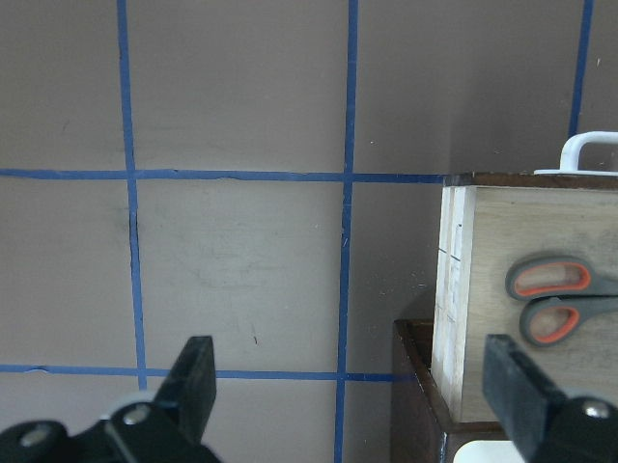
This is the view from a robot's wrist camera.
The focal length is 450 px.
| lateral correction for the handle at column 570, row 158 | Right: 22.3 cm |
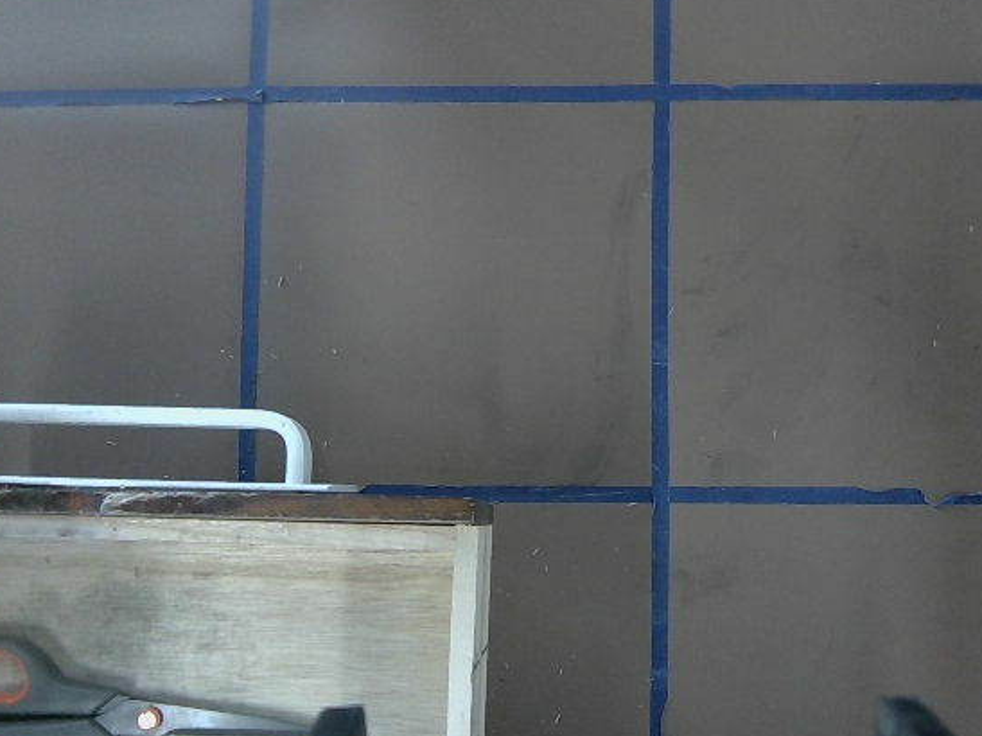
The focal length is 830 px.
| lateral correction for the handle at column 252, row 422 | Left: 13.7 cm |
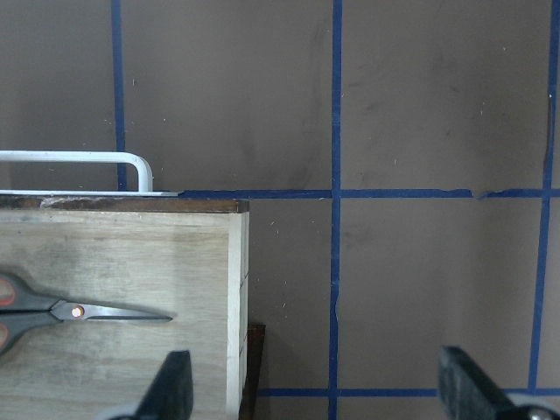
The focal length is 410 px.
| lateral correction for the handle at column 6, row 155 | Left: 22.9 cm |
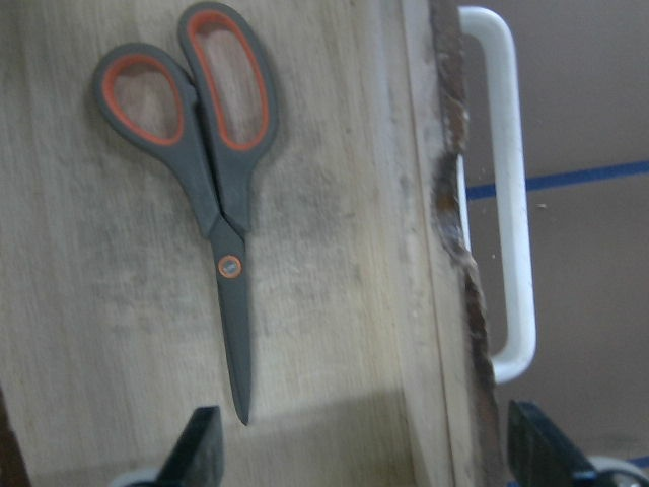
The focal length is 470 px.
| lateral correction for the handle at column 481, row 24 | Right: 5.3 cm |
